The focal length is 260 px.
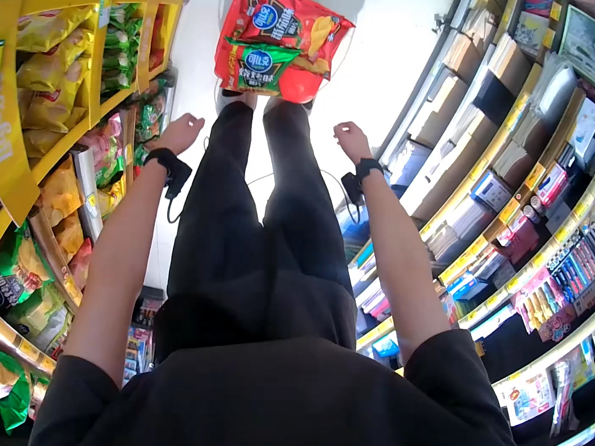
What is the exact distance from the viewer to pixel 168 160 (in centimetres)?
39.1

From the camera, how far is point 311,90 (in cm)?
63.9

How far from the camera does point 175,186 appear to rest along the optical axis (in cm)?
42.4

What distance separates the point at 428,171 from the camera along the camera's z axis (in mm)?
1002

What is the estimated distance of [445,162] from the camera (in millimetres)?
936

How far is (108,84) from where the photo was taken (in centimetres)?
53.2

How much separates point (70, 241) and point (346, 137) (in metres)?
0.756

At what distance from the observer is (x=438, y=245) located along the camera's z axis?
37.85 inches

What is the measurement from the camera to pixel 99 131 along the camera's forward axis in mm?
569

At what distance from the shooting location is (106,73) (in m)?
0.513

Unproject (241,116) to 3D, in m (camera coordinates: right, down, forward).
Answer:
(-0.213, -0.414, 0.935)

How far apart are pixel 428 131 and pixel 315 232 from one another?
2.919 feet

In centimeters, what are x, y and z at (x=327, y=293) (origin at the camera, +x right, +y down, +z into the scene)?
(5.2, 12.1, 43.6)

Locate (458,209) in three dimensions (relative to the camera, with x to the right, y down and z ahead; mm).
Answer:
(629, -48, 870)

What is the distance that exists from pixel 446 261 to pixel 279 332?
888mm
